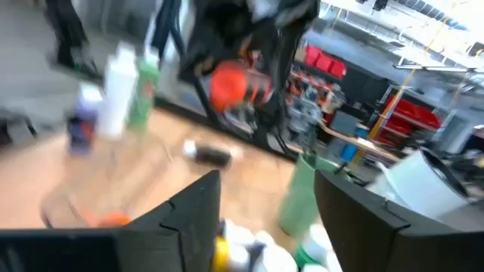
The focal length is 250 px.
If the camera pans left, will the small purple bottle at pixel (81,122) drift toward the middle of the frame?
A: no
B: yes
B

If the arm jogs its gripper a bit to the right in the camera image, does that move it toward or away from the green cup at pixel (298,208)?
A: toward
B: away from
A

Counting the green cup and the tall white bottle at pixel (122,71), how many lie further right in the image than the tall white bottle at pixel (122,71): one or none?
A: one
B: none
A

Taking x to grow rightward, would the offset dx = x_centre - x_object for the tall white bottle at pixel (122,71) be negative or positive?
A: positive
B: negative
A

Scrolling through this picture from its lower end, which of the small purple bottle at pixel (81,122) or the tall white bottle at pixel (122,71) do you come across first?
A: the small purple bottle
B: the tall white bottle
A

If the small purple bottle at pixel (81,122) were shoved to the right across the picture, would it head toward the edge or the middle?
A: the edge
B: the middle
B

